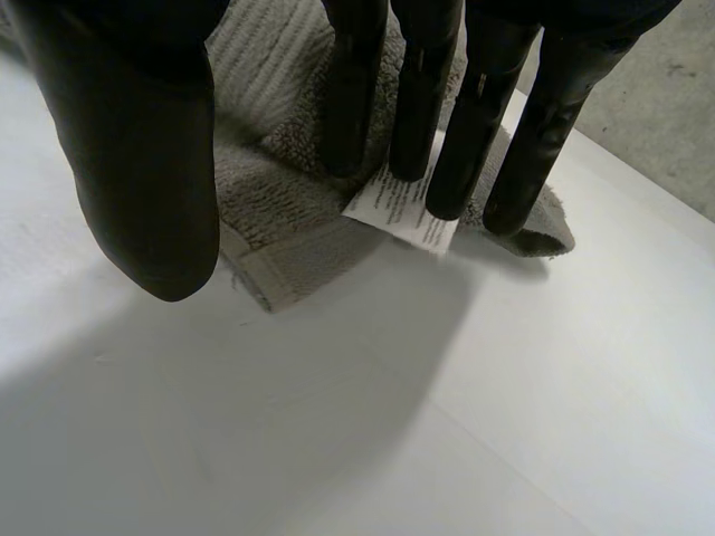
From the viewpoint of this photo, the spot at x=594, y=405 is 6.4 in away.
The photo places the spot at x=611, y=355 at a depth of 7.4 in.
The spot at x=678, y=239 has a depth from the camera of 14.8 in.
Of the two, the spot at x=680, y=241 and the spot at x=613, y=111, the farther is the spot at x=613, y=111.
The distance from the camera to the spot at x=610, y=109 exceeds that to the spot at x=609, y=354 by 13.5 in.
